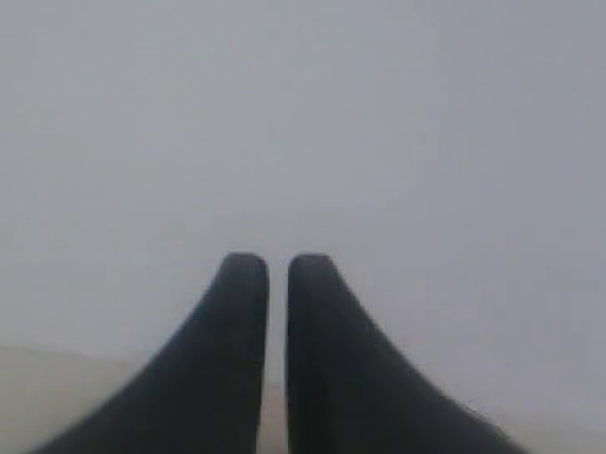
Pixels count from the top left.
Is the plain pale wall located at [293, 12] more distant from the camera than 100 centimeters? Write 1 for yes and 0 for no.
0
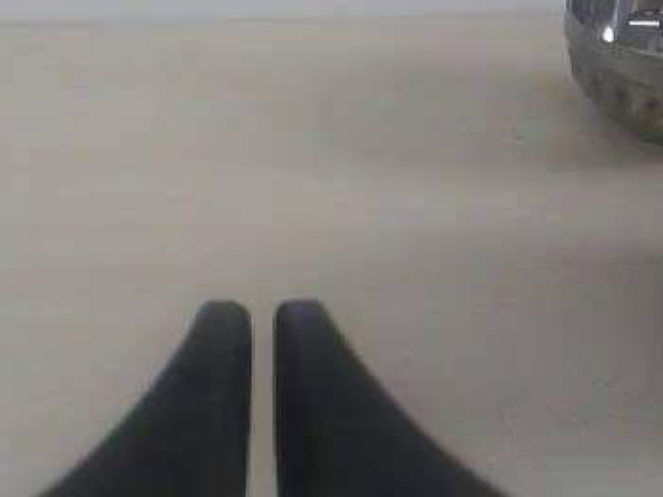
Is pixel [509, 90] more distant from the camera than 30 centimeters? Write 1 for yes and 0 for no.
1
